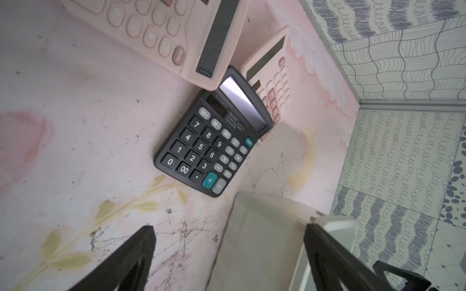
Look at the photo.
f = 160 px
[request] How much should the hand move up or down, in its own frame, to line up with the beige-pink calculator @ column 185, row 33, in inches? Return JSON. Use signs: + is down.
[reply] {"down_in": -4.1}
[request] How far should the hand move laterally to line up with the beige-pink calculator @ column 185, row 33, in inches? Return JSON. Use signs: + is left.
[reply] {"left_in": 1.8}
